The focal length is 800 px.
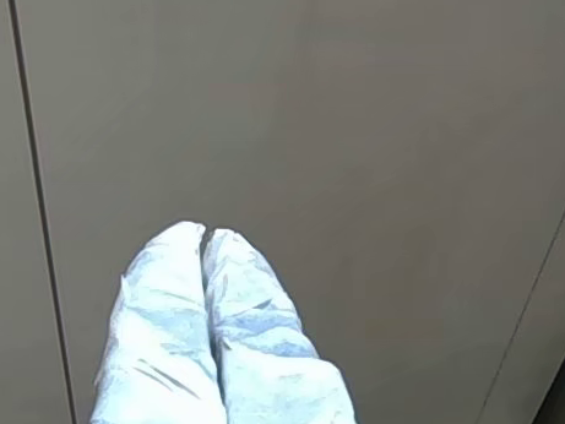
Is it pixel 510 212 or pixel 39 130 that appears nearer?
pixel 39 130

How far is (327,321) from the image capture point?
85.5 cm

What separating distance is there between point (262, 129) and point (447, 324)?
330mm

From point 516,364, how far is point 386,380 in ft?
0.47

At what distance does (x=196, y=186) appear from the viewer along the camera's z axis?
717 mm

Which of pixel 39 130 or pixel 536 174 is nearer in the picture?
pixel 39 130

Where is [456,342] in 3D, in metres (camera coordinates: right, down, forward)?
(0.182, 0.141, 0.909)

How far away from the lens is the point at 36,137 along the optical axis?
25.83 inches

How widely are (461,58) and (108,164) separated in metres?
0.29

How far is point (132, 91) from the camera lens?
2.120 ft

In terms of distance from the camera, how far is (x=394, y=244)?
0.80 meters

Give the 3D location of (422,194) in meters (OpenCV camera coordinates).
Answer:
(0.120, -0.015, 0.765)

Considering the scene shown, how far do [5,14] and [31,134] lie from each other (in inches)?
4.16

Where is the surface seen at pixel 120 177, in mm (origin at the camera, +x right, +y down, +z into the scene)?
(-141, -31, 697)

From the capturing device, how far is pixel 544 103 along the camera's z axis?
2.381ft

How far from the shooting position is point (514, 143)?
0.75 metres

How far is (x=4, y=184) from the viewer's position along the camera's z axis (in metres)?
0.68

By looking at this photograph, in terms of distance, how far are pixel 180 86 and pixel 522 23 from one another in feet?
0.86

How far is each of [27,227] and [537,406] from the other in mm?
640

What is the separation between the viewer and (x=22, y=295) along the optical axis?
0.77m
